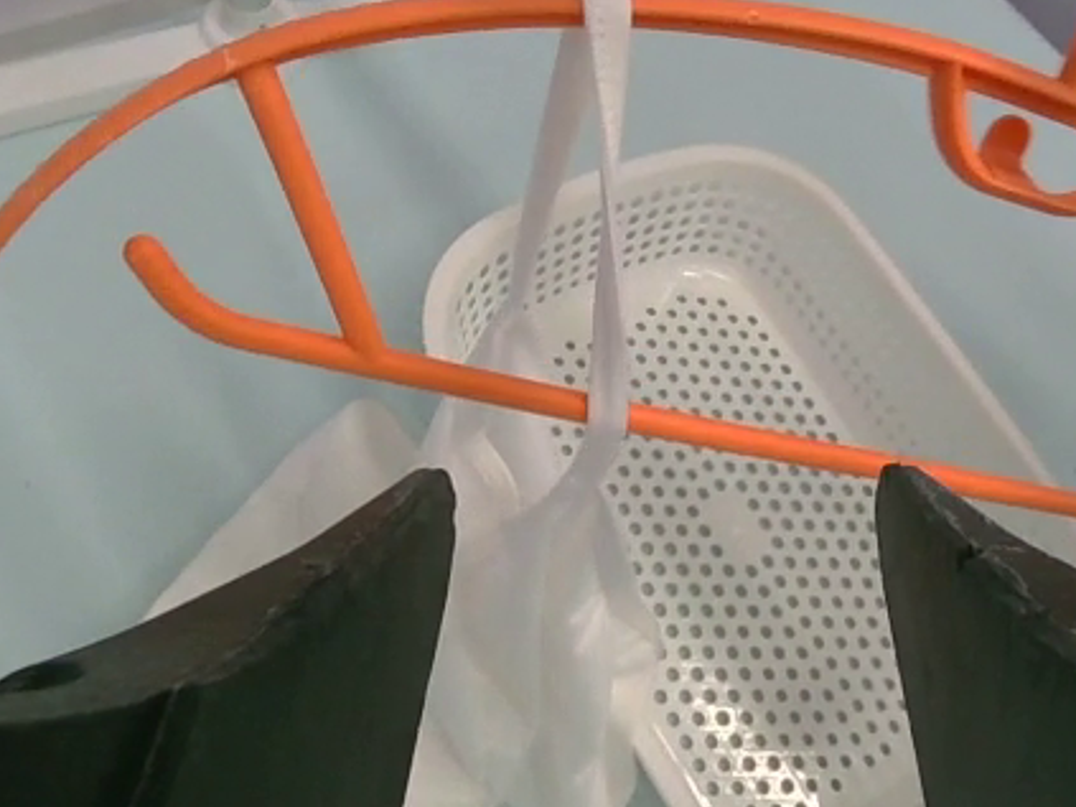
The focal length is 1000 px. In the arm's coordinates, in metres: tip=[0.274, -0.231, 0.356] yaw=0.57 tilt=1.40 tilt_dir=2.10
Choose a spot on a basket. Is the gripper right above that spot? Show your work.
Basket: pixel (845, 518)
Going straight down, the gripper lands at: (509, 778)
Offset right in the image: about 0.174 m
Offset up in the image: about 0.139 m
Image right, in the arm's axes = (cos(yaw), sin(yaw)) = (cos(0.57), sin(0.57)) = (0.842, 0.540)
Image up, in the arm's axes = (-sin(yaw), cos(yaw)) = (-0.540, 0.842)
Move = offset right * image right + offset up * image up = 0.174 * (0.842, 0.540) + 0.139 * (-0.540, 0.842) = (0.071, 0.211) m
Target = tip + move = (0.274, -0.231) + (0.071, 0.211) = (0.345, -0.020) m
Distance to move = sqrt(0.071^2 + 0.211^2) = 0.223 m
Lined up (within 0.02 m)? 0.223 >= 0.02, so no
